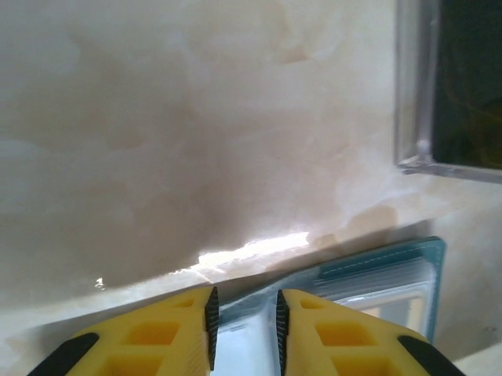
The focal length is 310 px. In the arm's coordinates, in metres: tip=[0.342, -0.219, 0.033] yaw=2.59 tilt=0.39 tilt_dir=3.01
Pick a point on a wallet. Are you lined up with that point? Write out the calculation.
Wallet: pixel (392, 270)
Spot straight below the gripper: (229, 271)
Offset right in the picture ≈ 0.061 m
Offset up in the picture ≈ -0.004 m
Picture right, in the arm's axes = (cos(yaw), sin(yaw)) = (cos(2.59), sin(2.59)) = (-0.852, 0.524)
Picture up, in the arm's axes = (-sin(yaw), cos(yaw)) = (-0.524, -0.852)
Move = offset right · picture right + offset up · picture up = 0.061 · (-0.852, 0.524) + (-0.004) · (-0.524, -0.852) = (-0.050, 0.035) m
Target = tip + move = (0.342, -0.219) + (-0.050, 0.035) = (0.292, -0.184) m
Length of the move = √((-0.050)² + 0.035²) = 0.061 m
Lined up (within 0.02 m)? 0.061 ≥ 0.02, so no
